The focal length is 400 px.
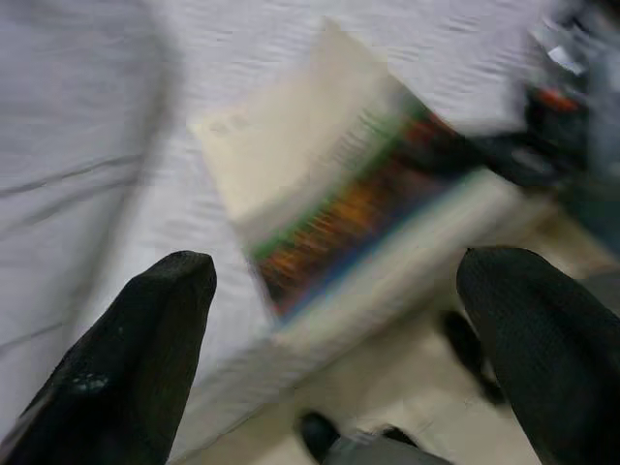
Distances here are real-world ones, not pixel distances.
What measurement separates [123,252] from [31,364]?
0.113 meters

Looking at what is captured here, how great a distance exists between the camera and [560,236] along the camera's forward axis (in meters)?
0.878

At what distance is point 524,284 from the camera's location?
0.077 m

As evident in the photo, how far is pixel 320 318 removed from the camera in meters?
0.370

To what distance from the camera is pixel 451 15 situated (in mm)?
474

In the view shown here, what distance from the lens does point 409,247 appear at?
1.242 feet

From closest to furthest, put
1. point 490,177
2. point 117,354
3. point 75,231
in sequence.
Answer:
1. point 117,354
2. point 75,231
3. point 490,177

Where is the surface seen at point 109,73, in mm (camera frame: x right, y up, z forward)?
(-224, 176, 427)

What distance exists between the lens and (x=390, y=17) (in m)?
0.478

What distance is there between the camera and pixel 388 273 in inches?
14.86

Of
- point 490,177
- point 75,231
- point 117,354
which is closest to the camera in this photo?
point 117,354

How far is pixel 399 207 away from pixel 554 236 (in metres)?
0.687

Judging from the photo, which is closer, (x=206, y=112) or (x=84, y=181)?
(x=84, y=181)

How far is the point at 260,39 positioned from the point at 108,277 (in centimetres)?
33.1

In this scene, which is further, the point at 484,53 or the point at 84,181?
the point at 484,53

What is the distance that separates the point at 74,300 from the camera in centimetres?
31.5

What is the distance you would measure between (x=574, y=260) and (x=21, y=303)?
3.262 feet

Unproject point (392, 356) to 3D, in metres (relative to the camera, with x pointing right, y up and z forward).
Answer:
(0.167, -0.259, 0.832)

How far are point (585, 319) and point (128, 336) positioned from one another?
0.075 metres

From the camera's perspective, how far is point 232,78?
458 mm

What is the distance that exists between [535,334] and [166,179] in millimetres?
388

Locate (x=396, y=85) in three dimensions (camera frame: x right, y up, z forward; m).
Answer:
(0.092, 0.164, 0.434)

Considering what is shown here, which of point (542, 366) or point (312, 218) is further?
point (312, 218)
